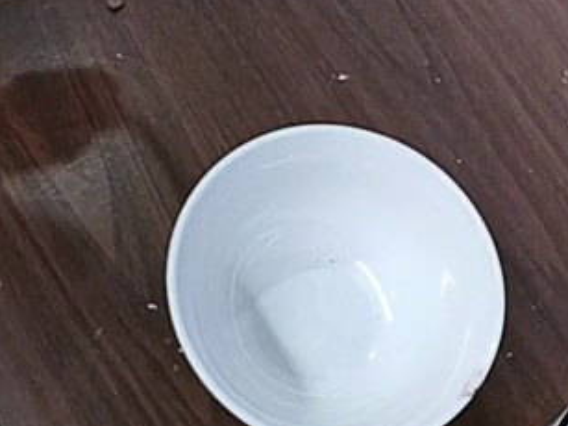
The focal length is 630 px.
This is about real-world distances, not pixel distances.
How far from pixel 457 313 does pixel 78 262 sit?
15.6cm

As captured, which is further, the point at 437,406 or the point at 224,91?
the point at 224,91

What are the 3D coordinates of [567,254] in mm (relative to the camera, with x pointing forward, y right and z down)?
(300, 145, 18)

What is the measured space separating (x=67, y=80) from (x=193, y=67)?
0.205 feet

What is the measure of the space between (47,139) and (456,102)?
8.18 inches

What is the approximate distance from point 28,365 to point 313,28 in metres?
0.221

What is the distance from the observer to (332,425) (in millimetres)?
208

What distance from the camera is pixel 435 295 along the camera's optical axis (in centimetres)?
23.4

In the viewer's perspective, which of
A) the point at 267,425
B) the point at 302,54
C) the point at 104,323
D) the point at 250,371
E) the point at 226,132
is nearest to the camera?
the point at 267,425

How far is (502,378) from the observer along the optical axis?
10.51 inches

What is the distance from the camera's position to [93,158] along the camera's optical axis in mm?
278

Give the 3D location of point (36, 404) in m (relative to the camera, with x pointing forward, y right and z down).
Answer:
(0.230, -0.100, 0.075)

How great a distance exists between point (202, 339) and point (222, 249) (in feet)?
0.137

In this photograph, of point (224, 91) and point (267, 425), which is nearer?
point (267, 425)

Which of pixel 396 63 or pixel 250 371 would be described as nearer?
pixel 250 371

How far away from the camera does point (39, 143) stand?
27.7 centimetres

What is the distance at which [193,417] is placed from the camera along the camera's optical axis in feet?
0.785

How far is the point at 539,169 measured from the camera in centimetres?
31.8

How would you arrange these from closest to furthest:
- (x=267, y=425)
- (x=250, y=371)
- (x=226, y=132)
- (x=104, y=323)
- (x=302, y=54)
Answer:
(x=267, y=425), (x=250, y=371), (x=104, y=323), (x=226, y=132), (x=302, y=54)

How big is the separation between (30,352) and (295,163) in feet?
0.429

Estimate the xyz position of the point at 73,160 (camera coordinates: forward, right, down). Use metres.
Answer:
(0.276, -0.096, -0.026)

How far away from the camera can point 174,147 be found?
28.7cm

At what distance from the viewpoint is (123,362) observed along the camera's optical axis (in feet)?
0.800
